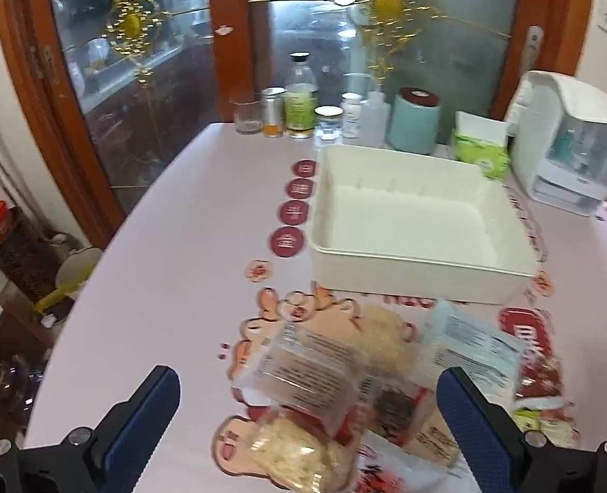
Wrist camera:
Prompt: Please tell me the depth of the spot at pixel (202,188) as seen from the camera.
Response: 58.6 centimetres

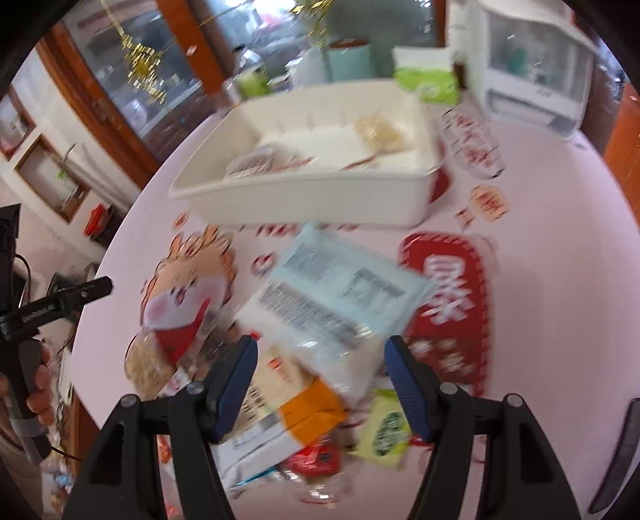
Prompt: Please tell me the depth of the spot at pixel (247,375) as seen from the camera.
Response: 9.8 centimetres

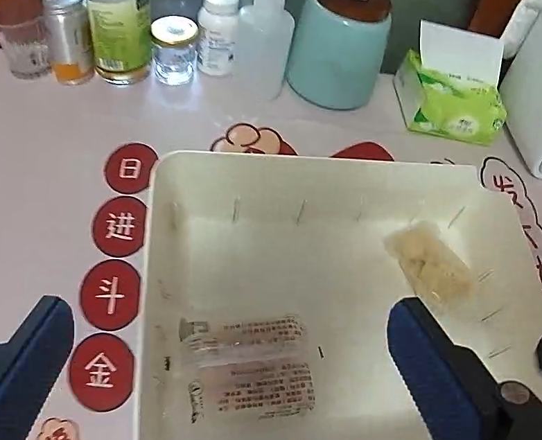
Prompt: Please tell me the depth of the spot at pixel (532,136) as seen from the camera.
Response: 47.5 centimetres

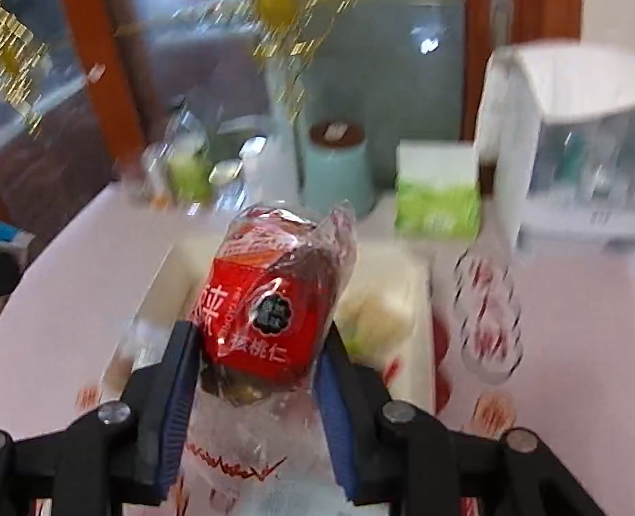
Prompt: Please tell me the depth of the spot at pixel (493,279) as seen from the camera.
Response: 55.4 centimetres

